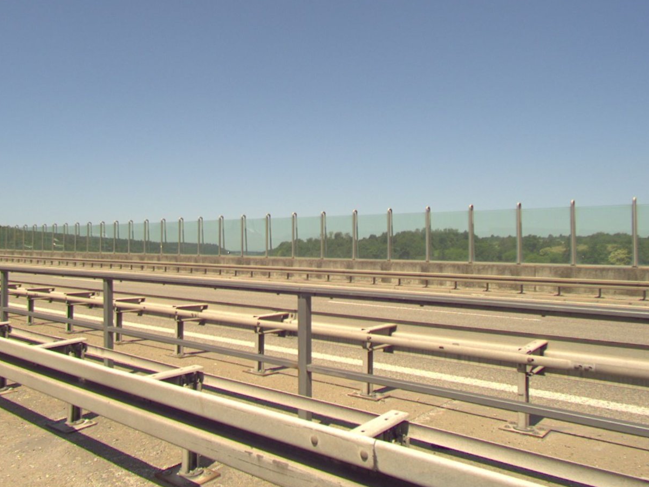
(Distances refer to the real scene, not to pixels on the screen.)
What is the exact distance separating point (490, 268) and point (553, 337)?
13704 mm

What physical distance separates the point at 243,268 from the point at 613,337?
23.7 m

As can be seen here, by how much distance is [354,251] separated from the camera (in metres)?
27.8

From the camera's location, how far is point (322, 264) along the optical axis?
94.8ft

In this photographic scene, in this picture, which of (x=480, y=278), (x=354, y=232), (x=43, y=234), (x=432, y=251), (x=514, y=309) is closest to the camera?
(x=514, y=309)

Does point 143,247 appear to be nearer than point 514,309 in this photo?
No

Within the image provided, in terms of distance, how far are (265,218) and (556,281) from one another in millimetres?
16013

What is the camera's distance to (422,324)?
11.8m

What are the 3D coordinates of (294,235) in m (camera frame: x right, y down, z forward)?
(-1.76, -0.45, 30.24)

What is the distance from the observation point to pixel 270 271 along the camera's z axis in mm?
29306

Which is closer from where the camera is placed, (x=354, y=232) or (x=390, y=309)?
(x=390, y=309)

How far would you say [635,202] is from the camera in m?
21.0

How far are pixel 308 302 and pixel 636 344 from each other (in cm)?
959

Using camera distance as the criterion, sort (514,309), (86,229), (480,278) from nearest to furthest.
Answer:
(514,309) → (480,278) → (86,229)

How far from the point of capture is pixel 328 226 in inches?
1131

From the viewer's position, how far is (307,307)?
1556 centimetres

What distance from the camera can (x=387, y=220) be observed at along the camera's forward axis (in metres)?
26.7

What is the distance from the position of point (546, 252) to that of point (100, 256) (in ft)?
108

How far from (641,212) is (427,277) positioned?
8.11m

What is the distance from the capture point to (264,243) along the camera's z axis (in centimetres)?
3112

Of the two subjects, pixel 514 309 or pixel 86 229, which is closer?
pixel 514 309

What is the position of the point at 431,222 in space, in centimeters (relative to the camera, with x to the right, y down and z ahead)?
(487, -97, 2545)

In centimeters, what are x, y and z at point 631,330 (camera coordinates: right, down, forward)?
(637, 176, 1207)
